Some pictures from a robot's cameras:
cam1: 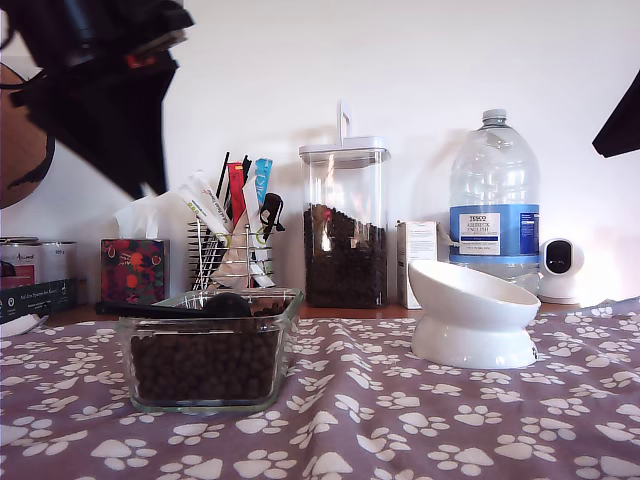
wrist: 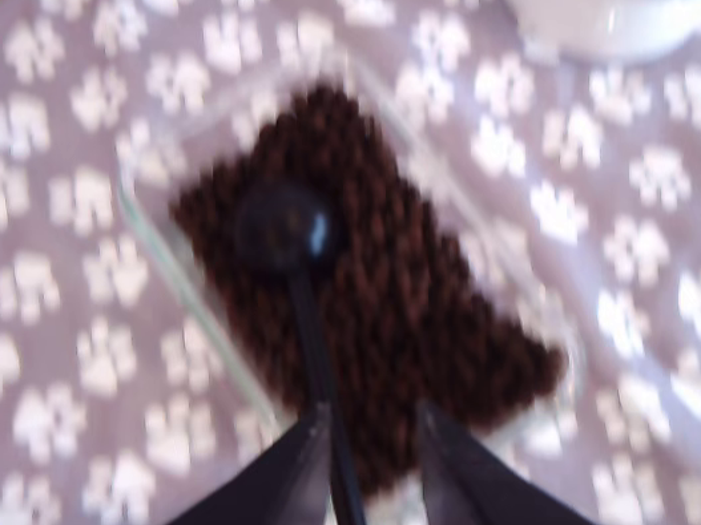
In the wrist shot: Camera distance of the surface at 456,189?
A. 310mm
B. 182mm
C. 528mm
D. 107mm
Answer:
A.
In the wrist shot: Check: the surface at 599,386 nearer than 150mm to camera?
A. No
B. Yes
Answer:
A.
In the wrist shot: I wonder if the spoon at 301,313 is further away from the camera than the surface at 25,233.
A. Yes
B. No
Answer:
B.
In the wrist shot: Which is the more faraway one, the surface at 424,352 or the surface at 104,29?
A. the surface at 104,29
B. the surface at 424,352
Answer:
A.
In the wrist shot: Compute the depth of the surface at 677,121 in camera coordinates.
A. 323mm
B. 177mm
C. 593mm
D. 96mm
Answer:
A.
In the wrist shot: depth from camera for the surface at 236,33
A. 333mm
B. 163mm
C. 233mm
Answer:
A.
